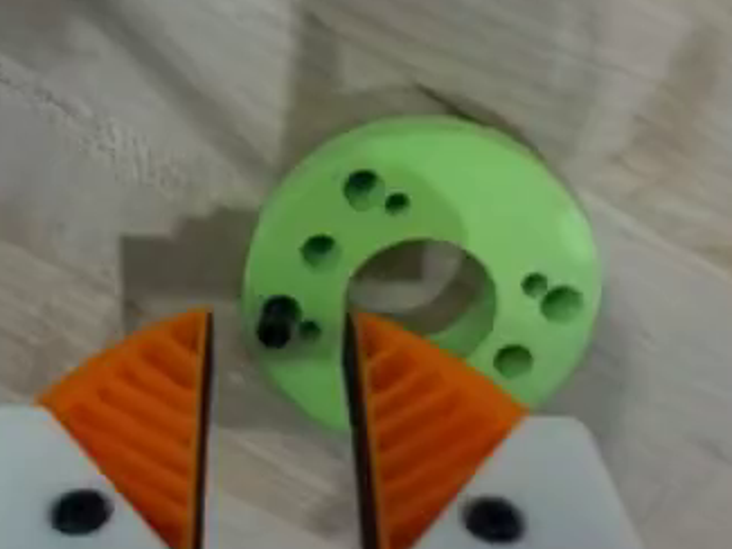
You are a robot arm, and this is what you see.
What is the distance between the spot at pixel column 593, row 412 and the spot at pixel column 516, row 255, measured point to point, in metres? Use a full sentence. The direct distance between the spot at pixel column 593, row 412 and the spot at pixel column 516, row 255 works out to 0.071 metres.
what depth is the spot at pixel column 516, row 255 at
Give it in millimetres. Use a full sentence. The camera sees the spot at pixel column 516, row 255 at a depth of 202 millimetres.
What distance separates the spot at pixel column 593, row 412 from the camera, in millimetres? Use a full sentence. Looking through the camera, the spot at pixel column 593, row 412 is about 249 millimetres away.
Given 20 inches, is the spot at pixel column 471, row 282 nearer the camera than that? yes
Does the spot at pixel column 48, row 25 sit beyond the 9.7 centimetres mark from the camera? yes
